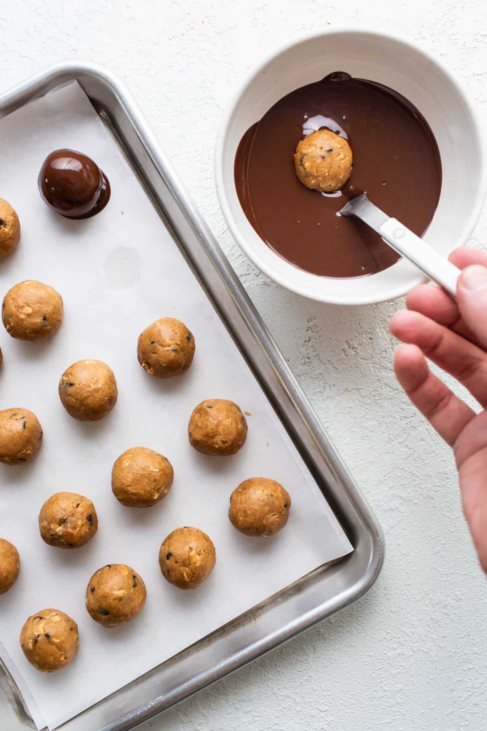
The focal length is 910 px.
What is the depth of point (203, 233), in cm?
49.0
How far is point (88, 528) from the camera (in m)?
0.490
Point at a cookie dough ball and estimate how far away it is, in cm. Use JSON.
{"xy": [115, 595], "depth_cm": 48.0}
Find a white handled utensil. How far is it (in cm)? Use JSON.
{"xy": [406, 243], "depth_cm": 43.3}
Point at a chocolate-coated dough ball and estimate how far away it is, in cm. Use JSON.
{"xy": [73, 184], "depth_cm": 48.2}
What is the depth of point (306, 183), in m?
0.463
